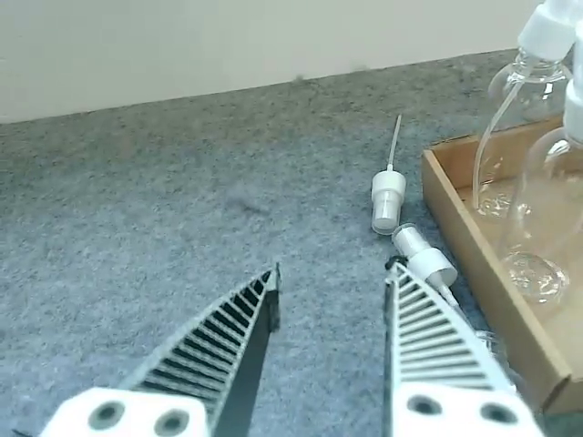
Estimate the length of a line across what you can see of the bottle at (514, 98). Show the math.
Actual size ≈ 3.4 cm
Endpoints: (490, 85), (550, 117)
Apparent size = √((550 - 490)² + (117 - 85)²) = 68 px
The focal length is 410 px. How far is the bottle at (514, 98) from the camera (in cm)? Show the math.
Distance = focal length · actual size / apparent size = 410 · 3.4 / 68 = 20.5 cm
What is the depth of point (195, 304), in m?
0.255
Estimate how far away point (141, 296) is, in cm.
26.6
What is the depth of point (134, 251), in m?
0.296
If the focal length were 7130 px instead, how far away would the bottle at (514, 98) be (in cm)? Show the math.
Distance = focal length · actual size / apparent size = 7130 · 3.4 / 68 = 356.5 cm
